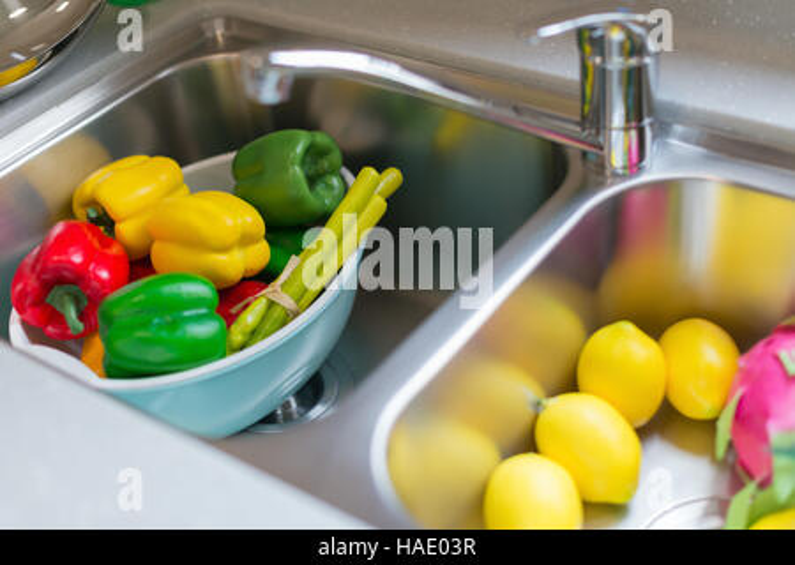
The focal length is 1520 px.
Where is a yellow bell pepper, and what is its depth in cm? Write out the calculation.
Position in the image: (209, 237)
Edges: (149, 228), (269, 248)
Size in pixels = √((269 - 149)² + (248 - 228)²) = 122 px
True size ≈ 8.8 cm
Depth = focal length × true size / size in pixels = 1520 × 8.8 / 122 = 109.6 cm
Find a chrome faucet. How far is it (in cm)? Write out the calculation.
Position in the image: (599, 87)
Edges: (242, 69), (649, 97)
Size in pixels = √((649 - 242)² + (97 - 69)²) = 408 px
True size ≈ 29.1 cm
Depth = focal length × true size / size in pixels = 1520 × 29.1 / 408 = 108.4 cm
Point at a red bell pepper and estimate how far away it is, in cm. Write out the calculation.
Position in the image: (68, 279)
Edges: (30, 323), (105, 235)
Size in pixels = √((105 - 30)² + (323 - 235)²) = 116 px
True size ≈ 8.2 cm
Depth = focal length × true size / size in pixels = 1520 × 8.2 / 116 = 107.4 cm
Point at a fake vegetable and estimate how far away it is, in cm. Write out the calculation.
Position in the image: (318, 258)
Edges: (237, 350), (398, 170)
Size in pixels = √((398 - 237)² + (350 - 170)²) = 241 px
True size ≈ 17.6 cm
Depth = focal length × true size / size in pixels = 1520 × 17.6 / 241 = 111.0 cm
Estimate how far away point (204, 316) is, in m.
1.03
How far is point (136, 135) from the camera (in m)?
1.28
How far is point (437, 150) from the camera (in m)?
1.24
